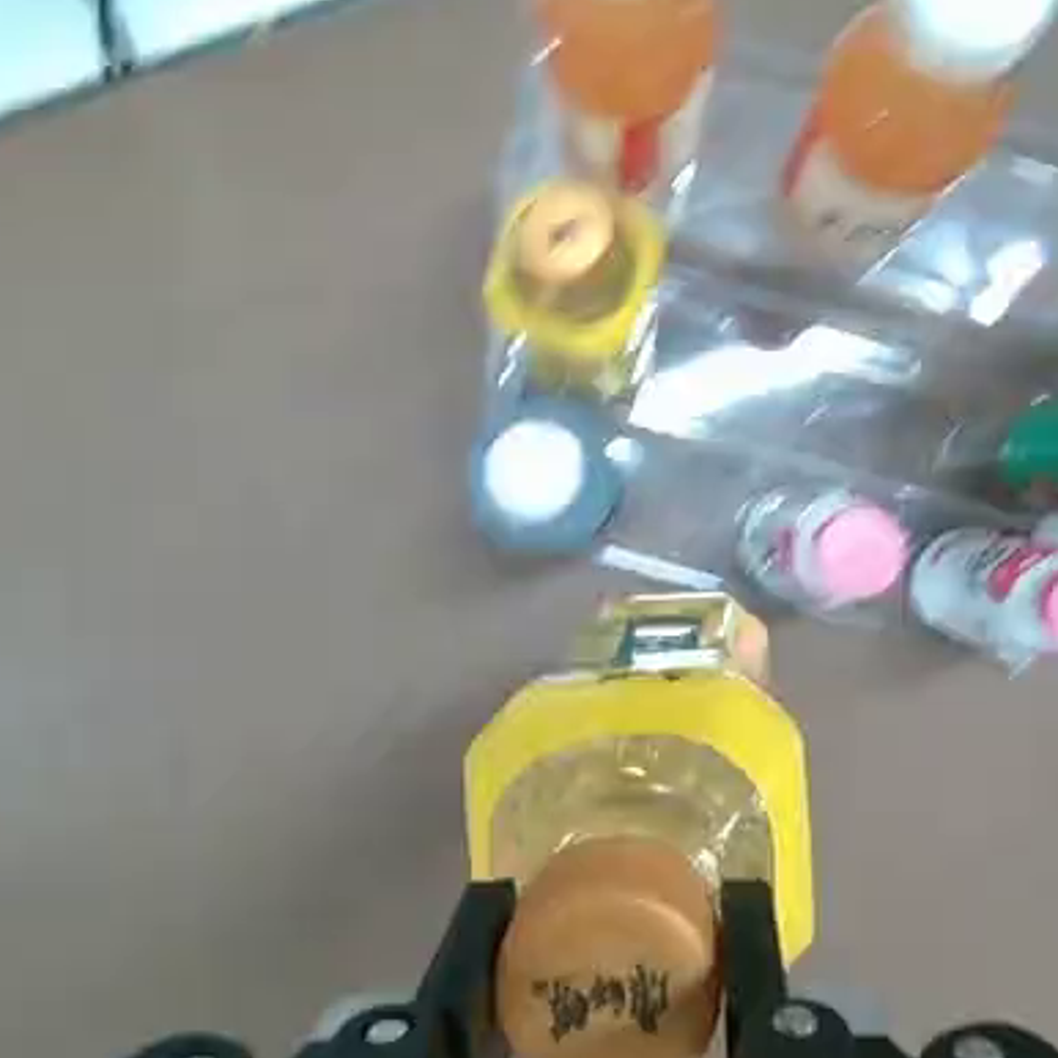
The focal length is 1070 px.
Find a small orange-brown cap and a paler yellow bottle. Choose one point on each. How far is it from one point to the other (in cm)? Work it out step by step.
Small orange-brown cap: at (609, 988), depth ~ 12.9 cm
Paler yellow bottle: at (640, 779), depth ~ 16.6 cm
Offset across the image ~ 1.8 cm
Depth offset = 16.6 - 12.9 = 3.7 cm
Total distance = sqrt(offset across the image**2 + depth offset**2) = sqrt(1.8**2 + 3.7**2) = 4.1 cm
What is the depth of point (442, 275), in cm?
64.8
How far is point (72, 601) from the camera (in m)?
0.64
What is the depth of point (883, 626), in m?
0.67
